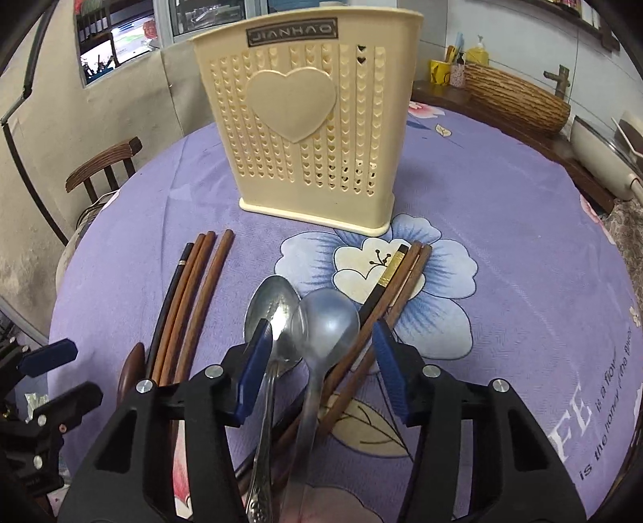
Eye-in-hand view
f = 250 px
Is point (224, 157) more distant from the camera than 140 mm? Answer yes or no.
yes

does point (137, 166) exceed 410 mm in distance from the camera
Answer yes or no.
yes

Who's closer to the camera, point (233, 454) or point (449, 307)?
point (233, 454)

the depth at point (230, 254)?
~178 mm

